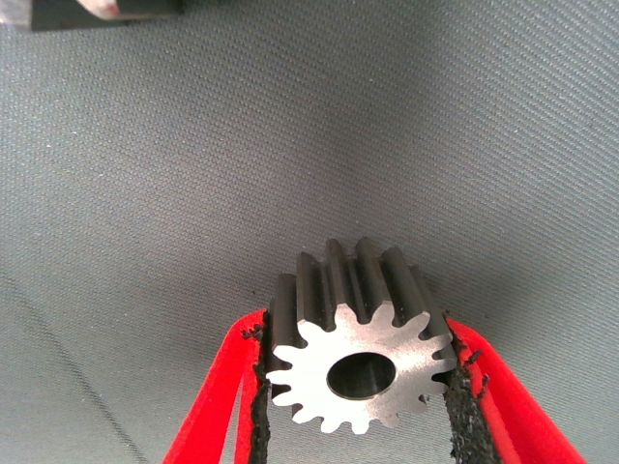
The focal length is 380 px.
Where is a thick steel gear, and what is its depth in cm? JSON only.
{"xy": [362, 338], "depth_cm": 7.6}
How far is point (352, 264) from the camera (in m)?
0.092
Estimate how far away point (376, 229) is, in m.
0.094
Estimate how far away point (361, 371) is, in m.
0.090
